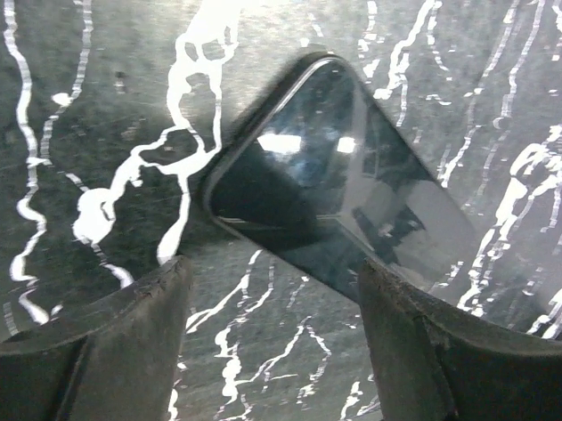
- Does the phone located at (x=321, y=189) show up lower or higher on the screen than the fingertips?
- The phone located at (x=321, y=189) is higher in the image.
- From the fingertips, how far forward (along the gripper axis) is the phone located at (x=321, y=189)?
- It's 1.0 in.
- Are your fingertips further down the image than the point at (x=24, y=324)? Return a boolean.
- False.
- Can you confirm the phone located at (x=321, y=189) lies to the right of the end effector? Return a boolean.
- true
